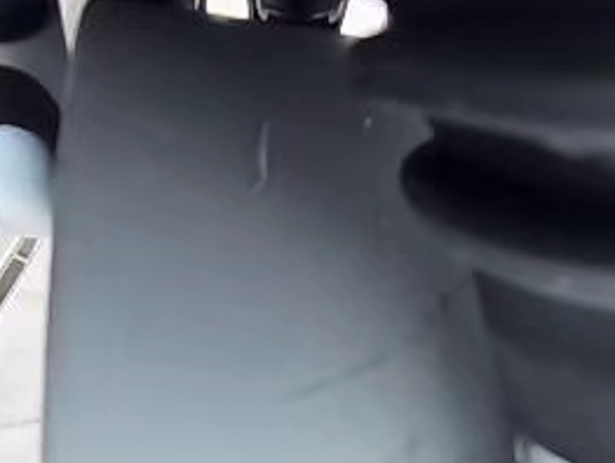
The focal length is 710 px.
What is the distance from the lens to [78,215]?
0.08 meters

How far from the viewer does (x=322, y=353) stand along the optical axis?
0.264 ft

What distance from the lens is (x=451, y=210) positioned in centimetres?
6.2

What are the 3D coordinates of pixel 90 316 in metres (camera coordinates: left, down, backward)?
(0.024, 0.009, -0.079)

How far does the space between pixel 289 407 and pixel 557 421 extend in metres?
0.03

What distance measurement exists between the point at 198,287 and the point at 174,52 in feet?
0.10

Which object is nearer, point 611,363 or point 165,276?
point 611,363

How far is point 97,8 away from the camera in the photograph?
9.2 cm

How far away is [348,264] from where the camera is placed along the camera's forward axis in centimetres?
8.2

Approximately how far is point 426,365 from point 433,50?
0.04 m

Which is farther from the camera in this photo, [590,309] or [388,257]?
[388,257]

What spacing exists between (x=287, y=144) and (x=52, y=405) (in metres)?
0.04

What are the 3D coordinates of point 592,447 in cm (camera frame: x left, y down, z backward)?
(-2.5, 1.9, -6.2)

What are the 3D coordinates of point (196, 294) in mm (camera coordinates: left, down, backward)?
(13, 7, -80)

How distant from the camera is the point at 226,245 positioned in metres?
0.08

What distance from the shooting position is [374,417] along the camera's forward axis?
0.08 meters

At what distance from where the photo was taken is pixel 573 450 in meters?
0.06

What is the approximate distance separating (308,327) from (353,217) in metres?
0.01

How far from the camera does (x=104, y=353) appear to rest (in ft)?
0.26

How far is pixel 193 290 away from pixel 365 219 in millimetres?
22
